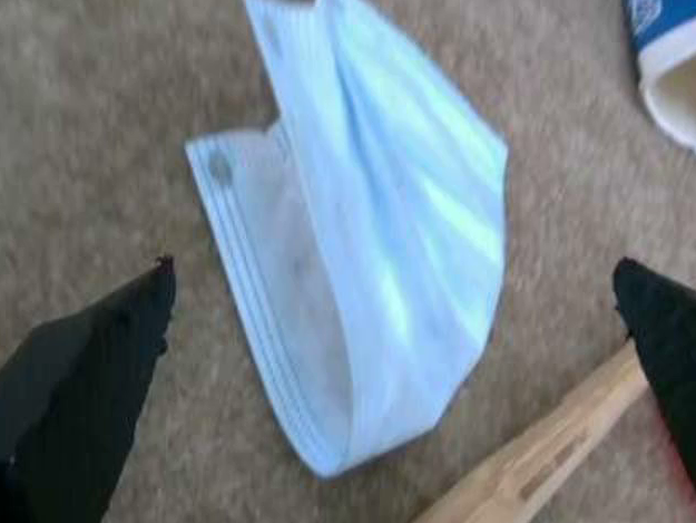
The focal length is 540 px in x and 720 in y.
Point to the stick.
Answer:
(486, 506)

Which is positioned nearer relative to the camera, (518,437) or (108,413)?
(108,413)

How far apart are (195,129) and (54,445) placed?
107 mm

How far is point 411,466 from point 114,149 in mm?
114

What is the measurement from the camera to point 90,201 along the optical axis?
151mm

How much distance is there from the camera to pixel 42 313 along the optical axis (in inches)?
5.40

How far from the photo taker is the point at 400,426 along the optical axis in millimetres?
154

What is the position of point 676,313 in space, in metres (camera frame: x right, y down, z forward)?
(0.063, 0.008, 0.103)

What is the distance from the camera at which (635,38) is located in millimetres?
304

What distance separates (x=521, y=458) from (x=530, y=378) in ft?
0.130

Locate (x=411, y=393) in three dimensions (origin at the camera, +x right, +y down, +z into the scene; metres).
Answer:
(0.018, 0.029, 0.156)

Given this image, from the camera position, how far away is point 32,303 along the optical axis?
5.39 inches

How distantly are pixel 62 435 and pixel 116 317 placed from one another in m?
0.021

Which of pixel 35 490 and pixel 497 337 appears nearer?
pixel 35 490

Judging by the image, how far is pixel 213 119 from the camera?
0.578ft

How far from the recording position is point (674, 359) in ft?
0.338

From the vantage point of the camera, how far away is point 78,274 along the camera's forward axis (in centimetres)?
14.4

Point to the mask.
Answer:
(364, 282)

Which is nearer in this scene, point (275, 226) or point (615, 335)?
point (275, 226)
